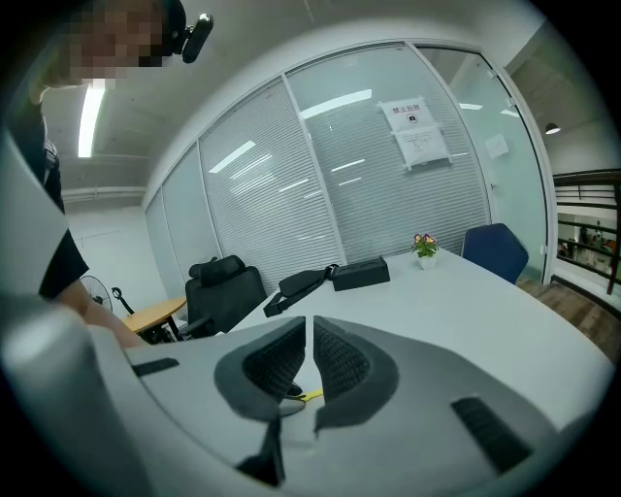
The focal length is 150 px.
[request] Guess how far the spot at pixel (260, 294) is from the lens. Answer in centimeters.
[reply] 101.0 cm
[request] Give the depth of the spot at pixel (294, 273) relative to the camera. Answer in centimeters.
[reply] 104.0 cm
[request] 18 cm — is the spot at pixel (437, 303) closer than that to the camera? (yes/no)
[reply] no
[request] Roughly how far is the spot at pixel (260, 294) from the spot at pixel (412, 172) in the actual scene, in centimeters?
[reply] 127.8 cm
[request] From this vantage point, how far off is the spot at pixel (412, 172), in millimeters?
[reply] 693 mm
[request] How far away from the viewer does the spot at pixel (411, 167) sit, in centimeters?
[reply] 68.8 cm
